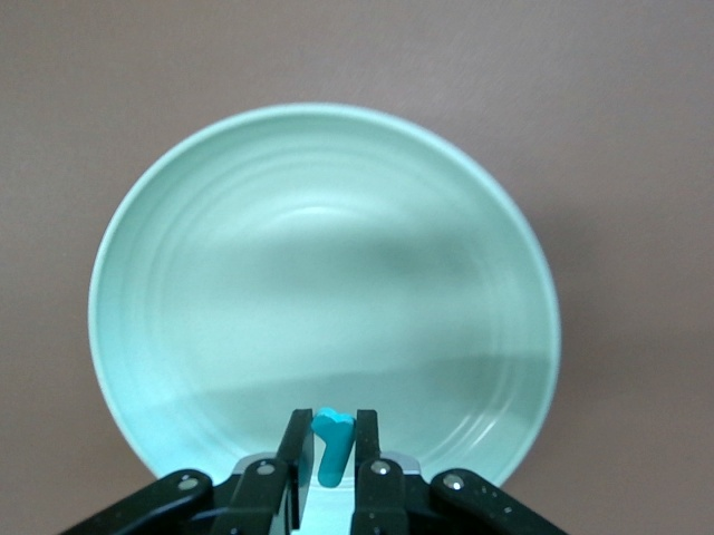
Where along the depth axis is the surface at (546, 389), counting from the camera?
From the lens, the surface at (546, 389) is about 0.174 m away.
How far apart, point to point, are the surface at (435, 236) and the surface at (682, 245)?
Measured in 3D, the distance from the surface at (435, 236) to the surface at (682, 245) is 0.105 m.
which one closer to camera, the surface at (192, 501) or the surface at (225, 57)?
Measured from the camera, the closer of the surface at (192, 501) and the surface at (225, 57) is the surface at (192, 501).
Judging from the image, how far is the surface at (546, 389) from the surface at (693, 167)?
The actual distance between the surface at (546, 389) and the surface at (693, 167) is close to 0.109 m.
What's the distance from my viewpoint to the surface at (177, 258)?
The z-distance from the camera to the surface at (177, 258) is 0.194 m.
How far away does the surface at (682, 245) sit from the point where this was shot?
In this image, the depth of the surface at (682, 245) is roughly 0.183 m.
